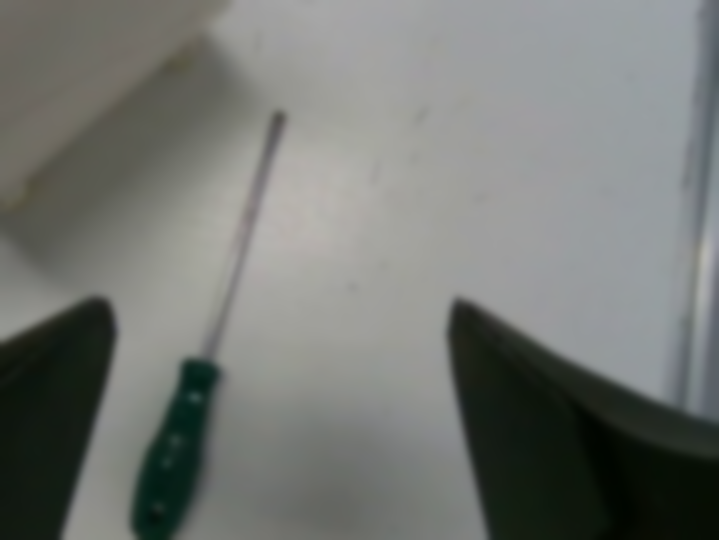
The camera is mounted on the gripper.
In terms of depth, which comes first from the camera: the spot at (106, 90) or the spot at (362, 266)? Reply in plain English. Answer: Out of the spot at (106, 90) and the spot at (362, 266), closest to the camera is the spot at (106, 90).
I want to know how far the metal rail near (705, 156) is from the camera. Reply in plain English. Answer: Along the camera's viewing axis, the metal rail near (705, 156) is 402 mm out.
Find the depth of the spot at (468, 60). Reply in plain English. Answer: From the lens, the spot at (468, 60) is about 378 mm away.
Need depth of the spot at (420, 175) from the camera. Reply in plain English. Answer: Measured from the camera, the spot at (420, 175) is 373 mm away.
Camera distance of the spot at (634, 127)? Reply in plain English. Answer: The camera's distance to the spot at (634, 127) comes out to 389 mm.
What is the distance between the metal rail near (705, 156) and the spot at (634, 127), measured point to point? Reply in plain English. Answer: The actual distance between the metal rail near (705, 156) and the spot at (634, 127) is close to 52 mm.
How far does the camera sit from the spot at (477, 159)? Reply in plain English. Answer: The camera's distance to the spot at (477, 159) comes out to 377 mm.
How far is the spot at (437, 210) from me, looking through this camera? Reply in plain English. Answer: The depth of the spot at (437, 210) is 373 mm.
